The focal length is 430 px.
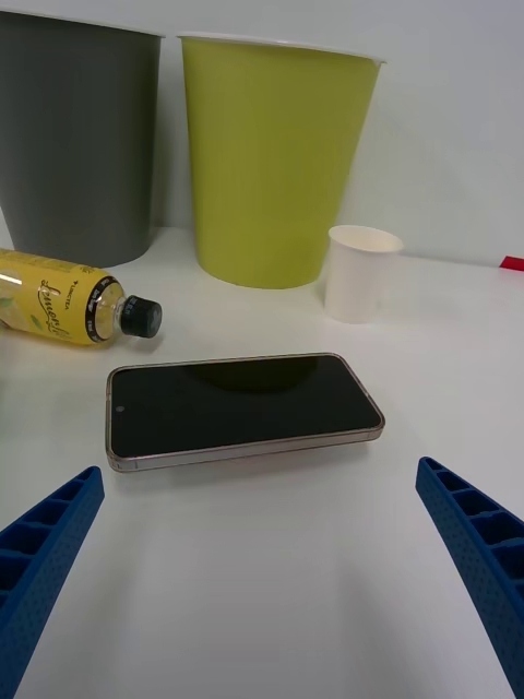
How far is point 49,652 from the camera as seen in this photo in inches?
6.97

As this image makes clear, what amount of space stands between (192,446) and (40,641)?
0.341 ft

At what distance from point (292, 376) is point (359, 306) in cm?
17.1

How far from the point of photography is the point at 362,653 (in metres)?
0.189

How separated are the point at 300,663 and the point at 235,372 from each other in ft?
0.530

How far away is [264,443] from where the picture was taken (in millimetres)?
236

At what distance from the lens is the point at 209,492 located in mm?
252

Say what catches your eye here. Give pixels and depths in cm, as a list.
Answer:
- black smartphone (241, 406): 25.8 cm
- small white paper cup (362, 272): 40.0 cm

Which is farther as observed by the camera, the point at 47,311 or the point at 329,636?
the point at 47,311

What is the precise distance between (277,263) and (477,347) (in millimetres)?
224

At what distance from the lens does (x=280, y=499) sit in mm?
252

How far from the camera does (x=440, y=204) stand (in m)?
0.589

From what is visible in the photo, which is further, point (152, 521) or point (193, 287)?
point (193, 287)

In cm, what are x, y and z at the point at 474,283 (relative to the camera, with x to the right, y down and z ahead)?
(28.7, -9.0, 57.2)

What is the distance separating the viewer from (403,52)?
49.1 cm

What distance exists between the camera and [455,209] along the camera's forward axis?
592 millimetres

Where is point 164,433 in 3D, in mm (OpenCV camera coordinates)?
(-52, 45, 233)
